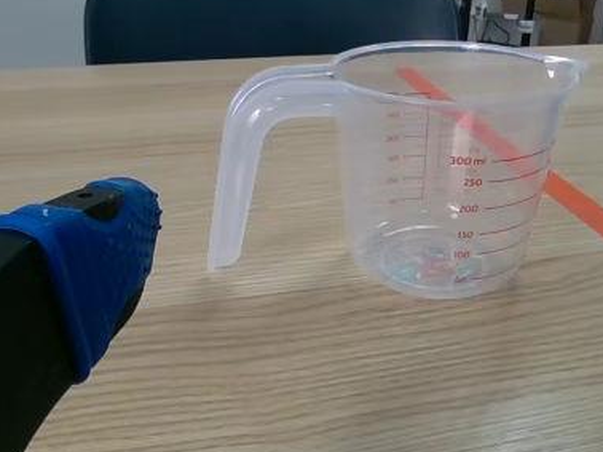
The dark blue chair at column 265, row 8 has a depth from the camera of 0.73 m.
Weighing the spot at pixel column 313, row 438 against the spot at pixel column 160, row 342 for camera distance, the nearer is the spot at pixel column 313, row 438.
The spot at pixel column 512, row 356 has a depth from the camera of 0.22 m.
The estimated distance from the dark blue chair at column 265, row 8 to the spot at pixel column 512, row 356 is 0.61 m.
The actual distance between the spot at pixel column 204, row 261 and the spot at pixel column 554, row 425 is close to 0.15 m.
